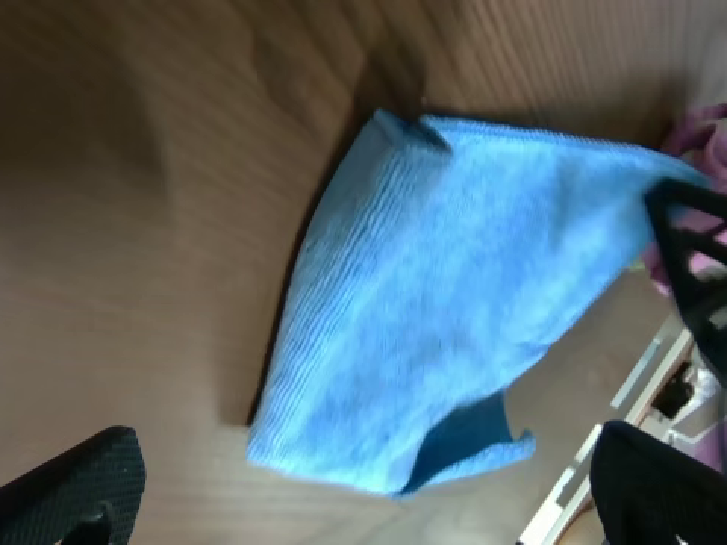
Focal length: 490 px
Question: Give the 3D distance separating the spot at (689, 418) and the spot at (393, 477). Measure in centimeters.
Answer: about 110.3cm

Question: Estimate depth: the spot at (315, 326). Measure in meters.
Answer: about 0.195m

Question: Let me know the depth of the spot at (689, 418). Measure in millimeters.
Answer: about 1098mm

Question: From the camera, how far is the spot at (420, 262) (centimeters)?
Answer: about 22.9cm

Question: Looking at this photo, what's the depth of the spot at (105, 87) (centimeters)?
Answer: about 12.1cm

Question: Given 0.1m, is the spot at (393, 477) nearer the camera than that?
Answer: no

